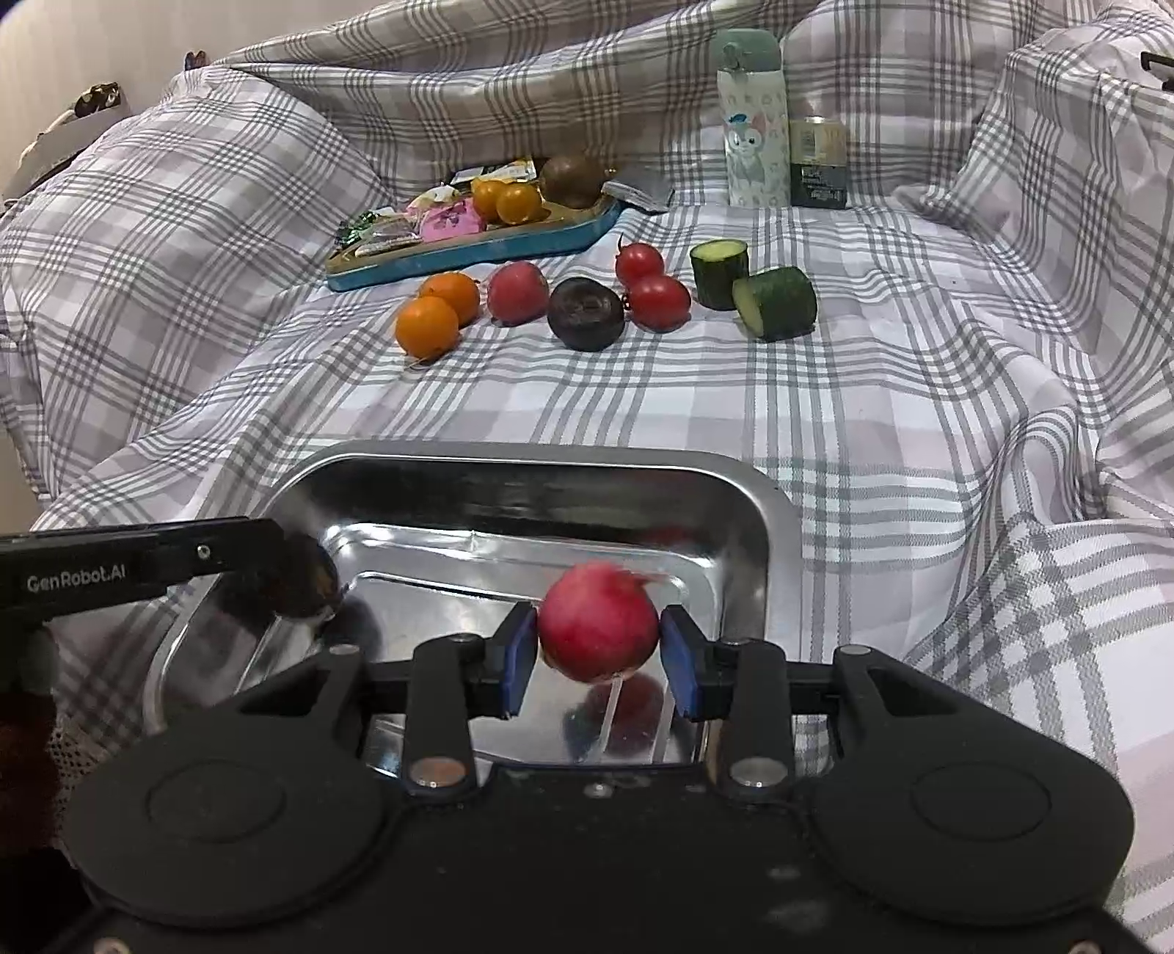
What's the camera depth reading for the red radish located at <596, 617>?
Roughly 13 centimetres from the viewpoint.
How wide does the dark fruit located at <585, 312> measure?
Just about 4 centimetres.
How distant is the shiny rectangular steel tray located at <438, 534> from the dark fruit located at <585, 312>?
15 centimetres or so.
